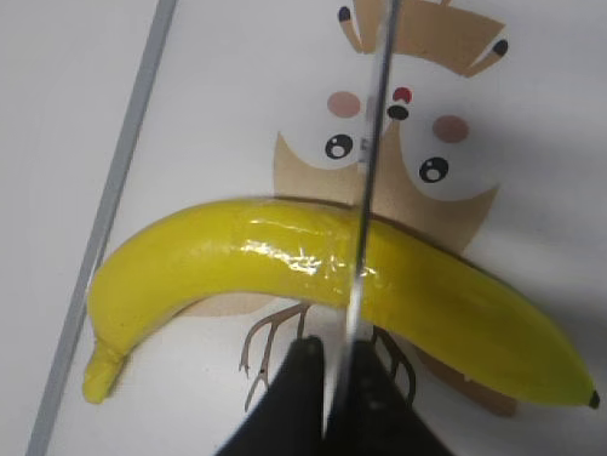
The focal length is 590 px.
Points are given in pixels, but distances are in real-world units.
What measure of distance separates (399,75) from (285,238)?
84 mm

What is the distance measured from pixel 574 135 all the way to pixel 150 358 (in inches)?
7.32

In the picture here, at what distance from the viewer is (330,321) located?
231 millimetres

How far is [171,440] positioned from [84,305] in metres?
0.065

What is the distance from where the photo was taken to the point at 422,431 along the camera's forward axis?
3.33 inches

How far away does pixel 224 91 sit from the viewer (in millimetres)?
246

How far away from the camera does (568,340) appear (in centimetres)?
21.8

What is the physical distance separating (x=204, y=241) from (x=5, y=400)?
0.398 ft

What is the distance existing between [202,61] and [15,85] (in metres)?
0.086

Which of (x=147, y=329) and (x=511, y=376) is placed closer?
(x=511, y=376)

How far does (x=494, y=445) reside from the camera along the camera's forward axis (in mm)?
218

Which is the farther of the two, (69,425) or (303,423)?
(69,425)

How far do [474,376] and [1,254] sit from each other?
200 millimetres

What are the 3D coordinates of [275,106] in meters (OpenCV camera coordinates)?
(-0.011, -0.049, 0.242)

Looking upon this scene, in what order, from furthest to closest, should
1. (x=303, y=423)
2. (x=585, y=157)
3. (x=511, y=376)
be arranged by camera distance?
1. (x=585, y=157)
2. (x=511, y=376)
3. (x=303, y=423)

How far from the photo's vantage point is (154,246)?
0.213 metres

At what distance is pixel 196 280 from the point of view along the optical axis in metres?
0.210

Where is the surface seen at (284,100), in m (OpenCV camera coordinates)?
(-0.008, -0.052, 0.242)

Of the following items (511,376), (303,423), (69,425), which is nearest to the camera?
(303,423)

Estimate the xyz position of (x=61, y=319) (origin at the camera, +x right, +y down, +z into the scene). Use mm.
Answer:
(-101, 38, 252)

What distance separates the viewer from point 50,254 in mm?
256

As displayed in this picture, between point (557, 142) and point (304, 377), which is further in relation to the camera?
point (557, 142)

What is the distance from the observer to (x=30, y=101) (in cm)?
26.4
